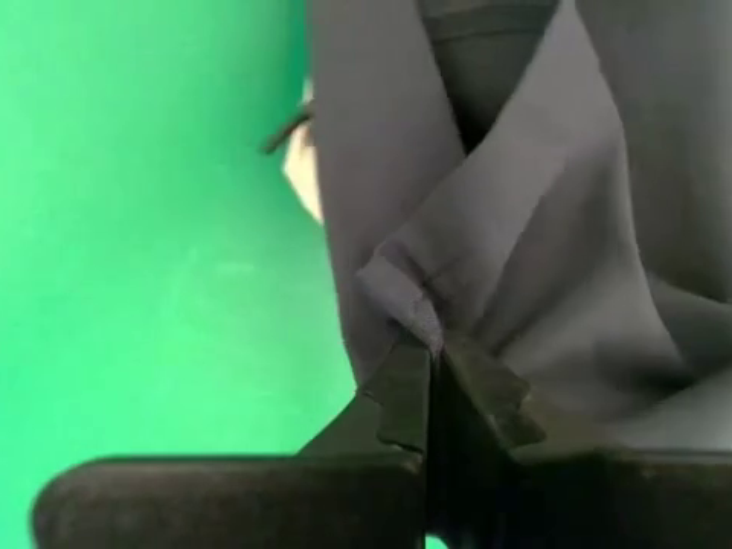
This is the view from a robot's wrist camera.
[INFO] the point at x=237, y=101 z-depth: 0.174 meters
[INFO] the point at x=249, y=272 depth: 0.193 meters
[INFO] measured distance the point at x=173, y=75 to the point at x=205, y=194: 0.041 meters
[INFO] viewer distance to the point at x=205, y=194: 0.182 meters
